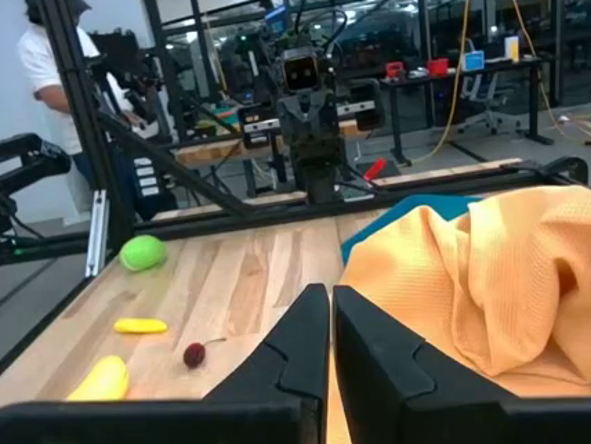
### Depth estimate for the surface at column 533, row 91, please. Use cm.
404.6 centimeters

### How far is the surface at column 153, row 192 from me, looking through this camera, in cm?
190.5 centimeters

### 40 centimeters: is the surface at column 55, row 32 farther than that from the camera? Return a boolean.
true

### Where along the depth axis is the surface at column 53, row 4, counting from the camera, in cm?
66.7 centimeters

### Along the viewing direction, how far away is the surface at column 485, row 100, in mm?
4388 millimeters

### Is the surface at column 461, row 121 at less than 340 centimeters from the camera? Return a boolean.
false

